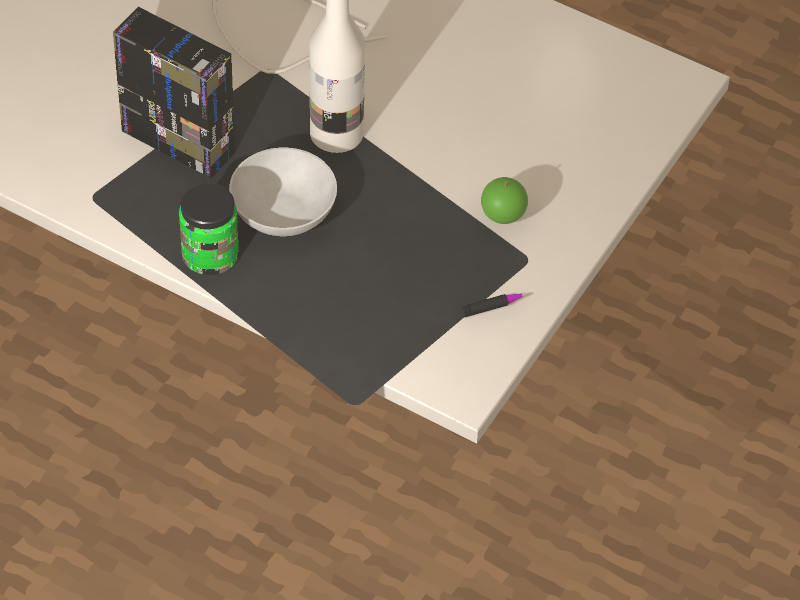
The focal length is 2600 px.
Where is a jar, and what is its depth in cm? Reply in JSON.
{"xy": [208, 229], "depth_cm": 344.0}
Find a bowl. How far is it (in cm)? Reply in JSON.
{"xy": [283, 191], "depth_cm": 360.4}
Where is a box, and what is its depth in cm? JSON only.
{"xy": [175, 91], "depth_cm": 352.2}
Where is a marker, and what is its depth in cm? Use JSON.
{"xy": [489, 304], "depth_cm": 347.7}
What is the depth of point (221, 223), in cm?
343.6
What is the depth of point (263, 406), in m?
4.51
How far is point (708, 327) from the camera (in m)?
4.64
